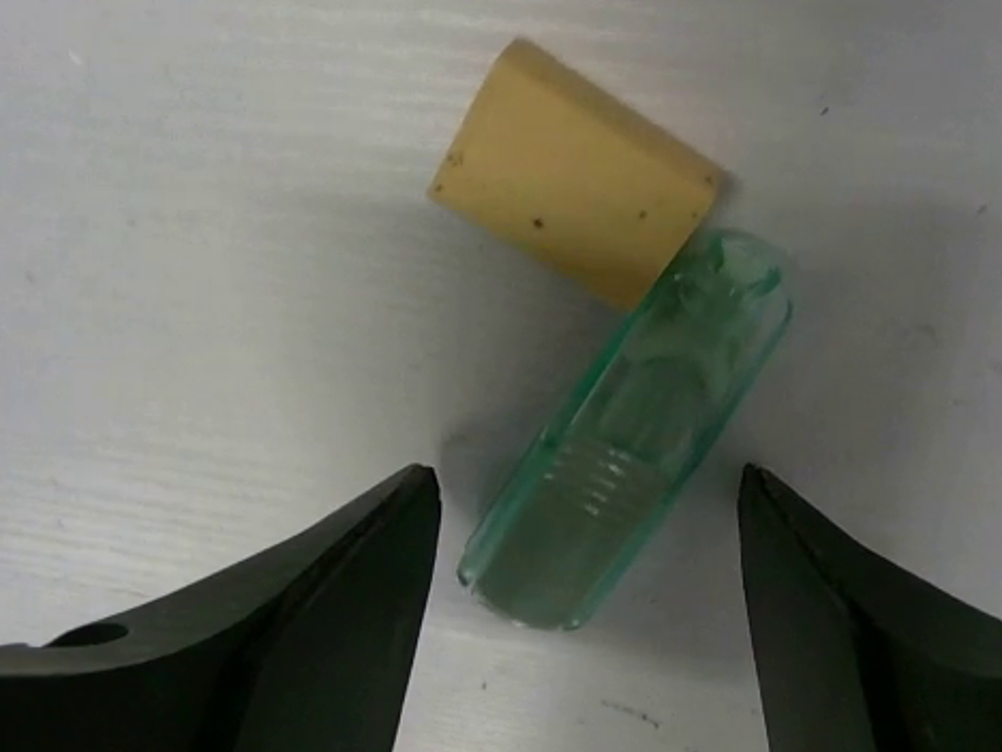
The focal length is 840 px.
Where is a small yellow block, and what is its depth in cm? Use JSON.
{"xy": [549, 166], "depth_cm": 10.7}
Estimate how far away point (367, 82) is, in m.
0.115
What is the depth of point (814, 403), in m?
0.137
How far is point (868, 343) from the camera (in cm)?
12.9
